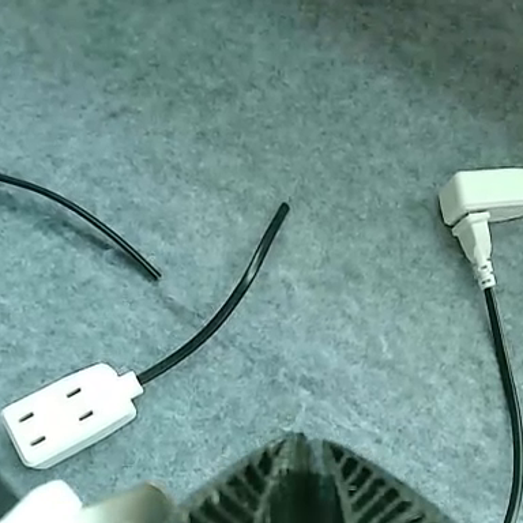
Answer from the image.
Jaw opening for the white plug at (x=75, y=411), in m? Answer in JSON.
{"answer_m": 0.032}
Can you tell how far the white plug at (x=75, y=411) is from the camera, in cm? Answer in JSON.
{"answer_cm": 27.2}
